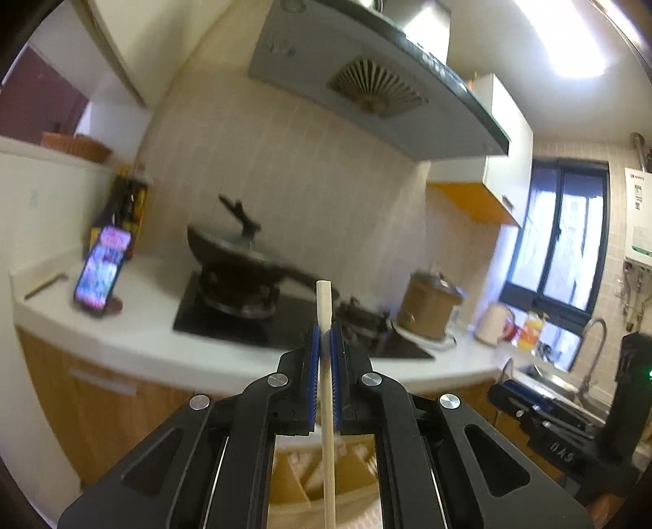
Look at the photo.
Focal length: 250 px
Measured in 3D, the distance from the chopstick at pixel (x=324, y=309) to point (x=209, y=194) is 0.825m.
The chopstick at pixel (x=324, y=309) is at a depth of 0.125m.
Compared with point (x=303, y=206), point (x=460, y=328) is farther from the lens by 0.363m.
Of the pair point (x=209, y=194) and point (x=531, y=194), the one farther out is point (x=531, y=194).
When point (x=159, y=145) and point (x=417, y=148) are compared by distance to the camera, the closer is point (x=159, y=145).
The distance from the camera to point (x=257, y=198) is 0.859m.
